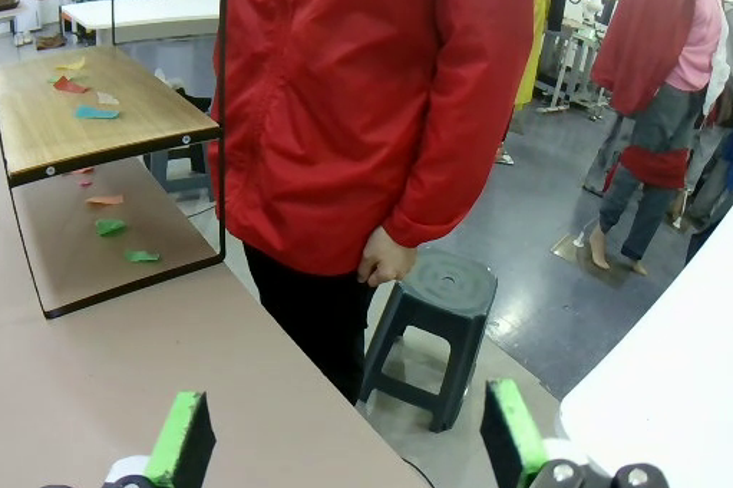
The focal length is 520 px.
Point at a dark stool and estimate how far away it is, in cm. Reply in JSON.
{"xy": [445, 297], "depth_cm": 127.6}
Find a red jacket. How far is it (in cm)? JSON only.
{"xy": [380, 13], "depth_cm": 55.9}
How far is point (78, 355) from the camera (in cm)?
43.3
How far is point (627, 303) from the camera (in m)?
2.003
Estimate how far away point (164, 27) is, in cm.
163.5
